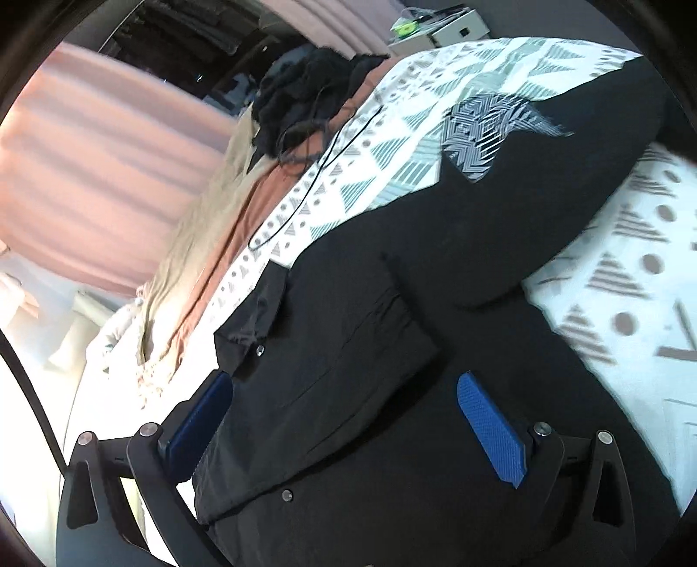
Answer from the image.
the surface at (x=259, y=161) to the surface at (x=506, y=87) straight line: 27.8 inches.
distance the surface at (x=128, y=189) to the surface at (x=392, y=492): 61.7 inches.
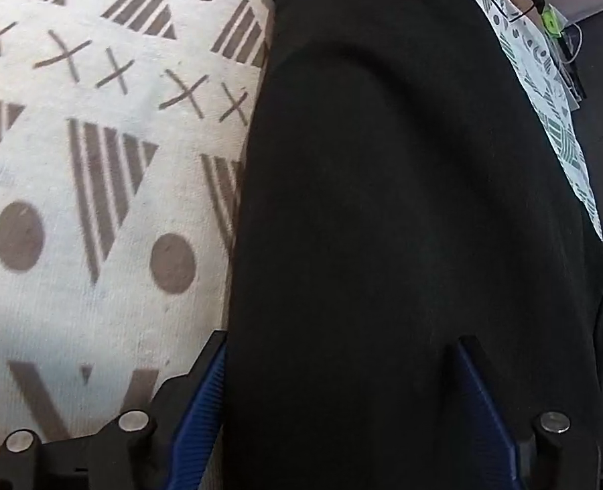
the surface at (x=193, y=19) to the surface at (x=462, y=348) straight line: 6.0 inches.
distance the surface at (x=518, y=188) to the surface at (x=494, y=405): 3.2 inches.
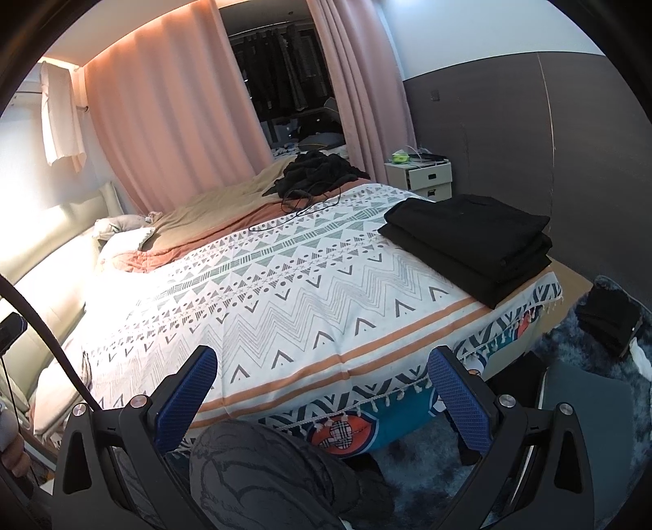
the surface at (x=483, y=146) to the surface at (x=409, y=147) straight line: 31.3 inches.
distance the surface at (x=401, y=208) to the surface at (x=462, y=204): 7.1 inches.
